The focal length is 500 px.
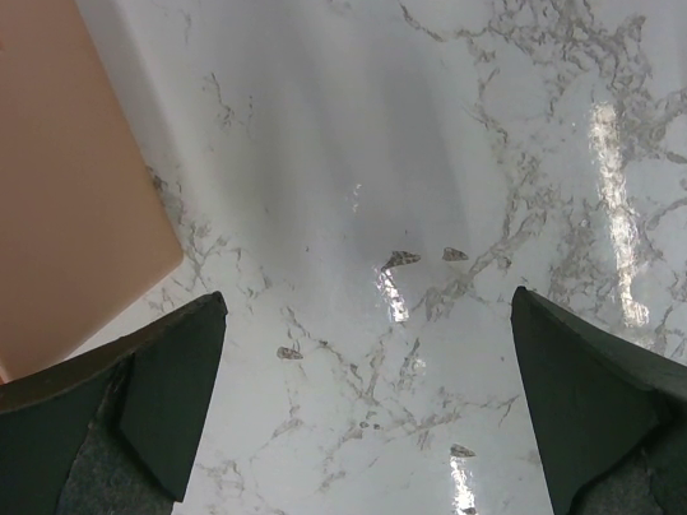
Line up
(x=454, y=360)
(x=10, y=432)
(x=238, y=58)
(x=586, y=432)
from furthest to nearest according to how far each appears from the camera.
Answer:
1. (x=454, y=360)
2. (x=238, y=58)
3. (x=586, y=432)
4. (x=10, y=432)

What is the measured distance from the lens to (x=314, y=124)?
17.6 centimetres

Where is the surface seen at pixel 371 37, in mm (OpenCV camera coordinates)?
(9, -73, 163)

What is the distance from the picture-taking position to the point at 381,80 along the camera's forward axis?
168 millimetres

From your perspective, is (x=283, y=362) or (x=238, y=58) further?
(x=283, y=362)

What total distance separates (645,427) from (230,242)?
156mm

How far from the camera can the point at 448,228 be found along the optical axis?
182 millimetres

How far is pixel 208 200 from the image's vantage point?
0.633 feet

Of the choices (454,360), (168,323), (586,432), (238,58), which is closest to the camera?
(586,432)

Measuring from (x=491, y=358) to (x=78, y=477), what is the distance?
155mm

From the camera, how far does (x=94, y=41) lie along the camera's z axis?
0.178 meters

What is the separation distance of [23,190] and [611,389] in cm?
14.7

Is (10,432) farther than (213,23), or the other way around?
(213,23)

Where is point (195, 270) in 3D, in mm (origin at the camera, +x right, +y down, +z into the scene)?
(-59, 5, 205)

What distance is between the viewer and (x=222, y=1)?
16.7 cm

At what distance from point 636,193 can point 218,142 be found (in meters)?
0.150

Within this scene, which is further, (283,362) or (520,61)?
(283,362)

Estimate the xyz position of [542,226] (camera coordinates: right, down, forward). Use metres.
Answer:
(0.072, -0.011, 0.176)

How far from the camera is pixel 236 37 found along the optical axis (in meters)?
0.170

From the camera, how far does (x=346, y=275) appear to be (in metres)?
0.195

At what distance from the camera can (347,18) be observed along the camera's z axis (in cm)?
16.2

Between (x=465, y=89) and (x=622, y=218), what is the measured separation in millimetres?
72
